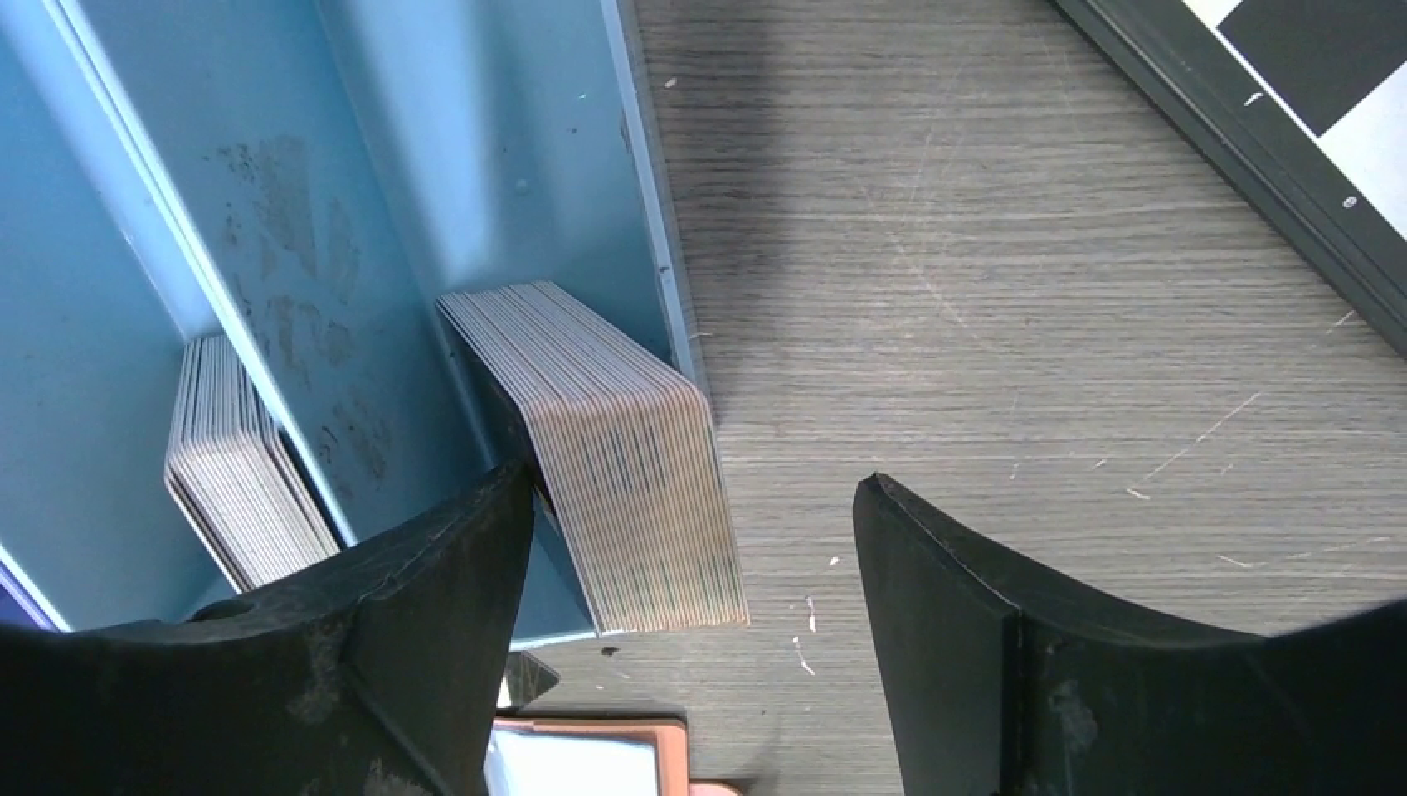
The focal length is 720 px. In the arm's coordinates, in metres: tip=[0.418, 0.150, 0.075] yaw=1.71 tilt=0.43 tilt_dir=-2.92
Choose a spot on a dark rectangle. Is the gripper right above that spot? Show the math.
Dark rectangle: pixel (1321, 45)
Where the gripper would land: (692, 481)
Offset right in the picture ~ 0.126 m
Offset up in the picture ~ 0.083 m
Picture right, in the arm's axes = (cos(yaw), sin(yaw)) = (cos(1.71), sin(1.71)) = (-0.139, 0.990)
Picture up, in the arm's axes = (-sin(yaw), cos(yaw)) = (-0.990, -0.139)
Move = offset right * picture right + offset up * picture up = 0.126 * (-0.139, 0.990) + 0.083 * (-0.990, -0.139) = (-0.100, 0.113) m
Goal = tip + move = (0.418, 0.150) + (-0.100, 0.113) = (0.318, 0.263) m
Length of the move = sqrt((-0.100)**2 + 0.113**2) = 0.151 m
Lined up (within 0.02 m)? 0.151 >= 0.02, so no
